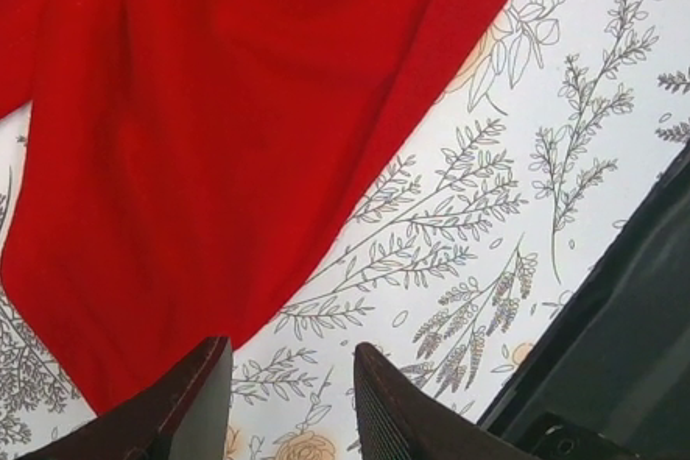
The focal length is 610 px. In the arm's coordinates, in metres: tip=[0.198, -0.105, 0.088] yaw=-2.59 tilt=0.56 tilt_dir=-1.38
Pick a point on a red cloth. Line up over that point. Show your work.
Red cloth: pixel (223, 63)
Spot straight below the gripper: (245, 258)
Gap right in the picture ≈ -0.005 m
Gap up in the picture ≈ 0.066 m
Picture right, in the arm's axes = (cos(yaw), sin(yaw)) = (cos(-2.59), sin(-2.59)) = (-0.852, -0.524)
Picture up, in the arm's axes = (-sin(yaw), cos(yaw)) = (0.524, -0.852)
Move = gap right × picture right + gap up × picture up = -0.005 × (-0.852, -0.524) + 0.066 × (0.524, -0.852) = (0.039, -0.054) m
New position = tip + move = (0.198, -0.105) + (0.039, -0.054) = (0.237, -0.159) m
Length of the move = √(0.039² + (-0.054)²) = 0.067 m
Lined up before the move (within 0.02 m)? 0.067 ≥ 0.02, so no
